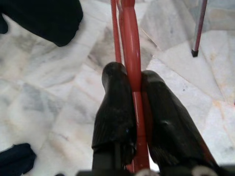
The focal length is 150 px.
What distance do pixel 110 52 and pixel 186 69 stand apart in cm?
38.0

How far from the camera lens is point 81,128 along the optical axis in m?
0.662

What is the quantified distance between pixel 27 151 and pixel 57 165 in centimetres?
14.4

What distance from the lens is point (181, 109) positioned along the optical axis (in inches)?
2.61

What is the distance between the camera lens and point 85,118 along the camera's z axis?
2.209 ft

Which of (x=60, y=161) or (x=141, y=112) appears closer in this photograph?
(x=141, y=112)

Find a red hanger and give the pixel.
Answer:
(132, 62)

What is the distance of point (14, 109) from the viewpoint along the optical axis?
739mm

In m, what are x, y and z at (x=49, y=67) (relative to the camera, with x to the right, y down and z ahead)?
(-0.363, -0.102, 0.783)

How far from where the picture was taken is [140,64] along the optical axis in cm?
8.6

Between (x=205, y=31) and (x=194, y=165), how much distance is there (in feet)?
2.795

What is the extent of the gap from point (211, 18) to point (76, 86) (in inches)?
30.40

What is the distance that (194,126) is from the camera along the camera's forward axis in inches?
2.79

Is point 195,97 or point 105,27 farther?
point 105,27

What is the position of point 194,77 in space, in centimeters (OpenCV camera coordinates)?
(35.4, -4.3, 68.2)

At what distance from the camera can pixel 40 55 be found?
81.4 cm

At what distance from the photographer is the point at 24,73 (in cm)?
79.2

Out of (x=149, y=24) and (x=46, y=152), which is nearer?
(x=46, y=152)
